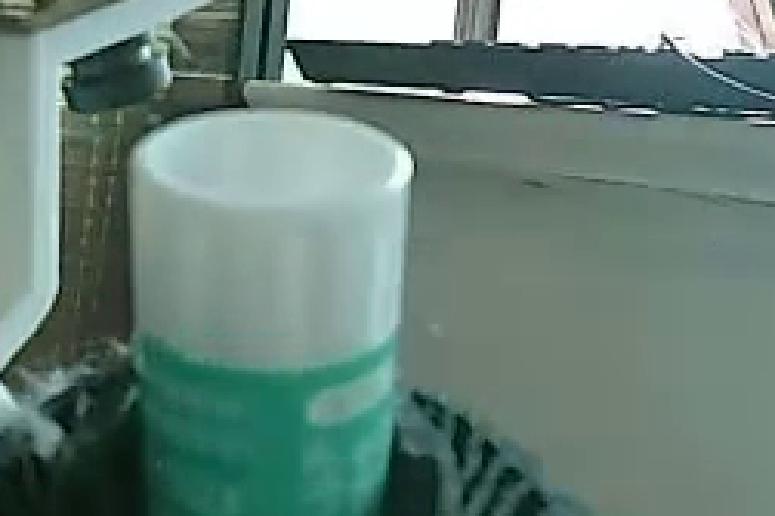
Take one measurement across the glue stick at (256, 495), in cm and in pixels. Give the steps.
Physical size ≈ 1.9 cm
Edge pixels: (147, 491), (381, 501)
Apparent size = √((381 − 147)² + (501 − 491)²) = 234 px
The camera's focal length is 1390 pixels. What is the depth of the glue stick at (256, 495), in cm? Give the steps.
Depth = focal length × physical size / apparent size = 1390 × 1.9 / 234 = 11.3 cm
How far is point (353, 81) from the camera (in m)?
0.697
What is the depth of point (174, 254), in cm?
10.4
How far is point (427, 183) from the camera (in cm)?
71.0
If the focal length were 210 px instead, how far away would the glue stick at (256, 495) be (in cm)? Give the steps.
Depth = focal length × physical size / apparent size = 210 × 1.9 / 234 = 1.7 cm
